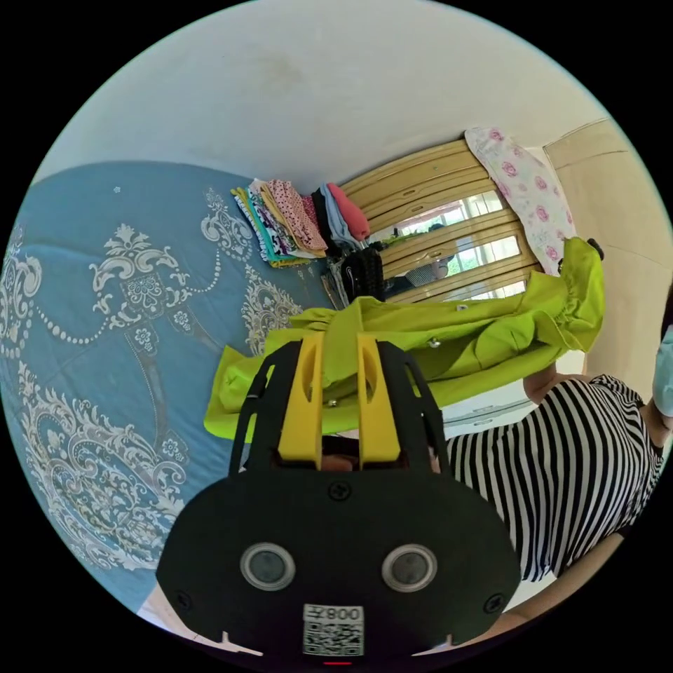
The surface at (342, 282) appears at a camera distance of 1.192 m.
The surface at (405, 248) appears at a camera distance of 1.476 m.
The surface at (248, 341) appears at a camera distance of 0.636 m.
The surface at (331, 294) appears at a camera distance of 1.254 m.
The surface at (312, 233) appears at a camera distance of 0.768 m.
The surface at (491, 287) appears at a camera distance of 1.399 m.
The surface at (310, 445) is at a depth of 0.064 m.
